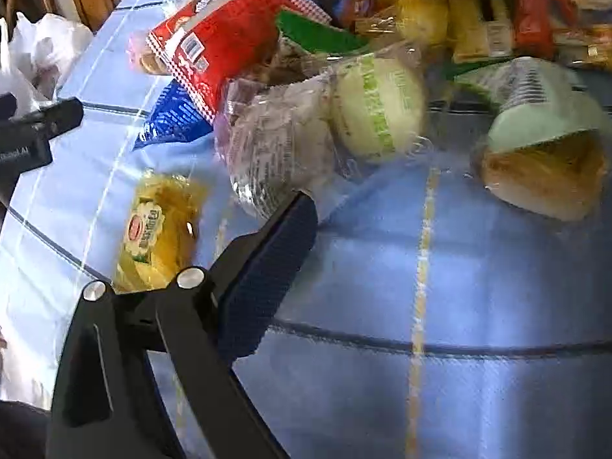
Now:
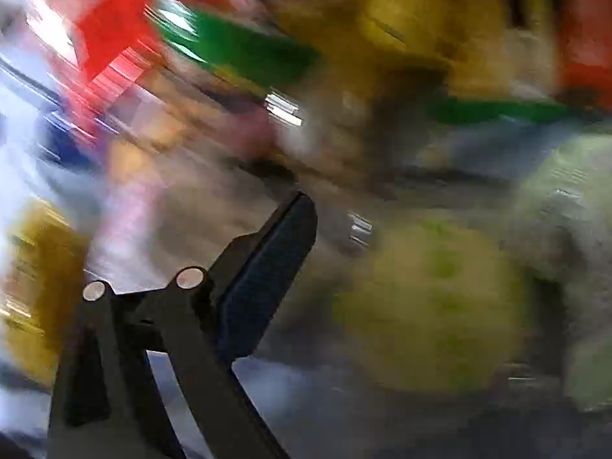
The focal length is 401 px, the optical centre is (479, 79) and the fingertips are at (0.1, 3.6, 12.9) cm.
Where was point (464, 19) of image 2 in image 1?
[457, 18]
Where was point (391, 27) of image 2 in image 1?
[416, 27]
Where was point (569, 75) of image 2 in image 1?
[521, 43]
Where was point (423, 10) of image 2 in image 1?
[434, 16]
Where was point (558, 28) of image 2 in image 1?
[513, 18]
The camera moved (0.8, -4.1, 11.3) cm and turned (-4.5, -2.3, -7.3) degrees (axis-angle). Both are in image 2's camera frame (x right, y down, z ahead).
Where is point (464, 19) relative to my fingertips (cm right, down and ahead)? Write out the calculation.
Same point in image 1: (457, 18)
Lens distortion: small
Corrected for the turn = (457, 18) rotated by (4.5, 2.3, 7.3) degrees = (483, -16)
Shift in y = -16 - 19 = -35 px
Pixels from centre = -16 - 79 = -95 px
Depth = (focal length * move down - pixels from centre * move ahead) / shift = (401 * (-4.1) - (-95) * 11.3) / (-35) = (-1644.1 - (-1073.5)) / (-35) = -570.6 / (-35) = 16.3 cm
Right of the camera = (x - centre x) * depth / focal length = (464 - 479) * 16.3 / 401 = -0.6 cm
Down from the camera = (y - centre y) * depth / focal length = (19 - 79) * 16.3 / 401 = -2.4 cm
From the fingertips = (right, down, depth) - fingertips = (-0.6, -2.4, 16.3) - (0.1, 3.6, 12.9) = (-0.7, -6.0, 3.4) cm
If I closed now, would that point be between the fingertips? no
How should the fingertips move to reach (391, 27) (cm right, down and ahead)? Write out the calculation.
Same point in image 1: (416, 27)
Lens distortion: small
Corrected for the turn = (416, 27) rotated by (4.5, 2.3, 7.3) degrees = (441, -12)
Shift in x = 441 - 391 = 50 px
Pixels from centre = 441 - 479 = -38 px
Depth = (focal length * move right - pixels from centre * move ahead) / shift = (401 * 0.8 - (-38) * 11.3) / 50 = (320.8 - (-429.4)) / 50 = 750.2 / 50 = 15.0 cm
Right of the camera = (x - centre x) * depth / focal length = (391 - 479) * 15.0 / 401 = -3.3 cm
Down from the camera = (y - centre y) * depth / focal length = (27 - 79) * 15.0 / 401 = -1.9 cm
From the fingertips = (right, down, depth) - fingertips = (-3.3, -1.9, 15.0) - (0.1, 3.6, 12.9) = (-3.4, -5.5, 2.1) cm
If I closed now, would that point be between the fingertips? no
